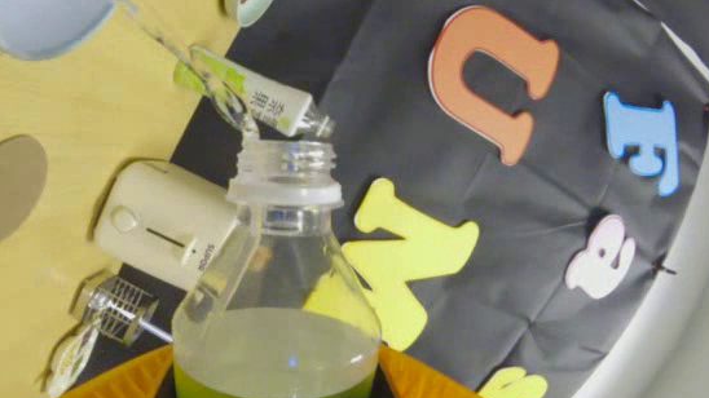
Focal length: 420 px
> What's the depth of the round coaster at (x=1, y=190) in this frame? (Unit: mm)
255 mm
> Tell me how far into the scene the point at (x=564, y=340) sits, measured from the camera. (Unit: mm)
1024 mm
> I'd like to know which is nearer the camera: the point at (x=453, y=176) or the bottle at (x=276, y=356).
the bottle at (x=276, y=356)
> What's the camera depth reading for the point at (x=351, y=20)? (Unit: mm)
716 mm
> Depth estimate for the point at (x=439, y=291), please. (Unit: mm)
896 mm
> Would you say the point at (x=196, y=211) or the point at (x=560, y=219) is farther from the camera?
the point at (x=560, y=219)
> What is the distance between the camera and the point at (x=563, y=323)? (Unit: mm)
1006 mm
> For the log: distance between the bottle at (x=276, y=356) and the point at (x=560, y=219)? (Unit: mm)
979 mm
